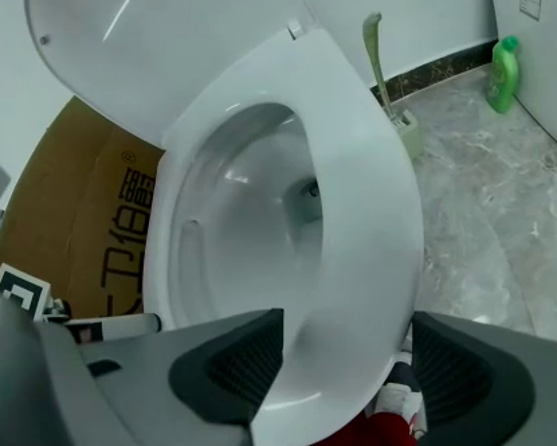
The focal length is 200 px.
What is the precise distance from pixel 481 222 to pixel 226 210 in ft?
1.80

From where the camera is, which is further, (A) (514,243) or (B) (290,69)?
(A) (514,243)

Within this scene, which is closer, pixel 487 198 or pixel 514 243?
pixel 514 243

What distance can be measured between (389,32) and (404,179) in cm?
57.5

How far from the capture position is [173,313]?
0.786ft

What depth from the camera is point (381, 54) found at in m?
0.41

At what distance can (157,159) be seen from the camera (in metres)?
0.47

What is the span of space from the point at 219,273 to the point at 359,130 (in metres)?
0.29

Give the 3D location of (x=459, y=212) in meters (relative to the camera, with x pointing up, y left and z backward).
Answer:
(0.019, -0.416, -0.349)

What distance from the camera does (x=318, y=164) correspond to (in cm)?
13.9

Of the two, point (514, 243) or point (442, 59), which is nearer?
point (514, 243)

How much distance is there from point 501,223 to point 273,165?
1.714ft

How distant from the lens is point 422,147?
428 millimetres

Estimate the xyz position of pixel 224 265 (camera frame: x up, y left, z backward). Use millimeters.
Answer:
(-69, 89, -343)

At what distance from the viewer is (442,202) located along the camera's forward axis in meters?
0.38

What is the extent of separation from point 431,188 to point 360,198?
45.2 centimetres

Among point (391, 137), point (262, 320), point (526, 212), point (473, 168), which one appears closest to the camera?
point (262, 320)

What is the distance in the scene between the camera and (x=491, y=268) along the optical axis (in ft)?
0.91

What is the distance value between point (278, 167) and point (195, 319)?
0.28 meters

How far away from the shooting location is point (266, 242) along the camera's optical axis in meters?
0.38

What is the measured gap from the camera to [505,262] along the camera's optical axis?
25.7 centimetres

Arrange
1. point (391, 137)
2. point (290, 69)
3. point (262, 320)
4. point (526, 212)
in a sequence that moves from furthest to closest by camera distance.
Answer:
1. point (526, 212)
2. point (290, 69)
3. point (391, 137)
4. point (262, 320)

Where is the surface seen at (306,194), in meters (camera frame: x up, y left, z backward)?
(0.065, -0.062, -0.457)
